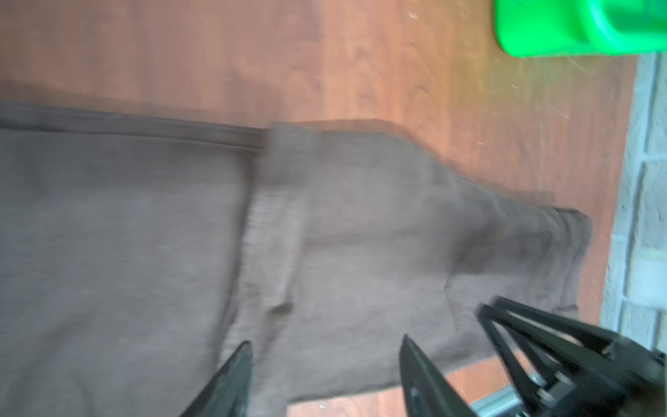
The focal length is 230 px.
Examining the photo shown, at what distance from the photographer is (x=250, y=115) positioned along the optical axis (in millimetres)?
199

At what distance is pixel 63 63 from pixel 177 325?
0.186 metres

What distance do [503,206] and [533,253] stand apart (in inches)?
3.90

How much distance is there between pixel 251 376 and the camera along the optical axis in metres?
0.079

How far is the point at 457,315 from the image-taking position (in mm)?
304

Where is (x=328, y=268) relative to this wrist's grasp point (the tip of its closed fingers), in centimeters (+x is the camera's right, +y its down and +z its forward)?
(0.1, -0.2, 13.6)

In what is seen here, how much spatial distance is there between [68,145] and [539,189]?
548mm

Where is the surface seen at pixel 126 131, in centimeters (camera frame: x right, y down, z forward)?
(-14.5, -5.6, 16.8)

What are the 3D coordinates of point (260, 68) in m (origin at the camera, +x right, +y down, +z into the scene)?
(-0.057, -0.116, 0.198)

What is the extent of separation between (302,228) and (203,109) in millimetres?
121

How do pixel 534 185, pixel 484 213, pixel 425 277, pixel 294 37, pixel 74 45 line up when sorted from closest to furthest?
pixel 74 45 → pixel 294 37 → pixel 425 277 → pixel 484 213 → pixel 534 185

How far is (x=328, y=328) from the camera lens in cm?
23.8

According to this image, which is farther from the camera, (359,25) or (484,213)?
(484,213)

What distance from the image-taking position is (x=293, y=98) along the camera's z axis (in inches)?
8.29

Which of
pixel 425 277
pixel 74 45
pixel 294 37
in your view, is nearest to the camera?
pixel 74 45

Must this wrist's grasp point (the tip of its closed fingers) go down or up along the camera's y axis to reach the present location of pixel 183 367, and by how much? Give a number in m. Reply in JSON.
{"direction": "down", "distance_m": 0.064}

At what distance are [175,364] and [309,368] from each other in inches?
4.59

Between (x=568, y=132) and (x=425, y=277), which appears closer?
(x=425, y=277)

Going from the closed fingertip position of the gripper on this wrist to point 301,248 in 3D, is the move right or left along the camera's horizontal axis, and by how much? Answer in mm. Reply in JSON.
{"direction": "left", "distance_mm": 24}

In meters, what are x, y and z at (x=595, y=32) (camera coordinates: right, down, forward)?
(0.236, -0.151, 0.206)

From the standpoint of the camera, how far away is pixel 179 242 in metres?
0.182

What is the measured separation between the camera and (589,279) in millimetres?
446

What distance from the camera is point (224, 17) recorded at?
185 millimetres

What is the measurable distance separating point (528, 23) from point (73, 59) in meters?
0.410

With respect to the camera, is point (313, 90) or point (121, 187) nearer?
point (121, 187)

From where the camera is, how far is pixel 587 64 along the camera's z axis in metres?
0.375

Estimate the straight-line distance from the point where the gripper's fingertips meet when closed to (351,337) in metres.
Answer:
0.173
